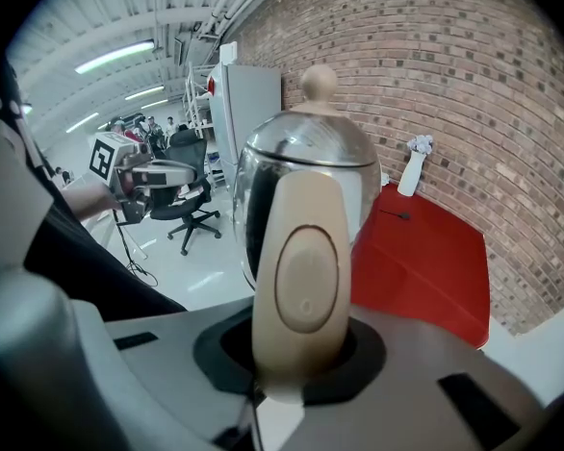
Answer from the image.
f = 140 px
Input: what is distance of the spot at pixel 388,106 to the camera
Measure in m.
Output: 0.553 m
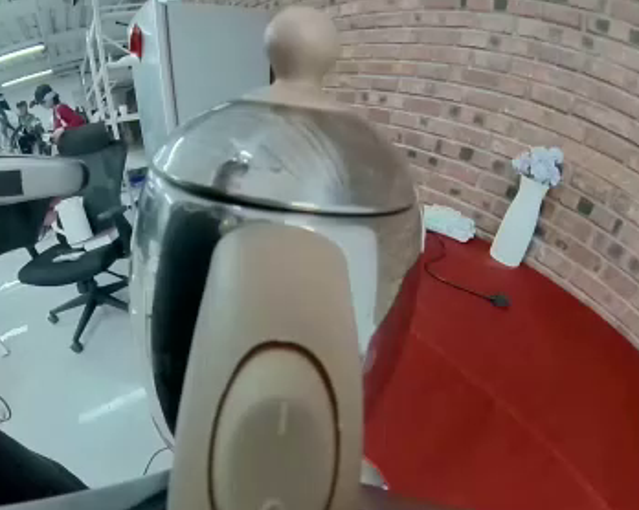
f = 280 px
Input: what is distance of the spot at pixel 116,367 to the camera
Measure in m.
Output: 0.990 m
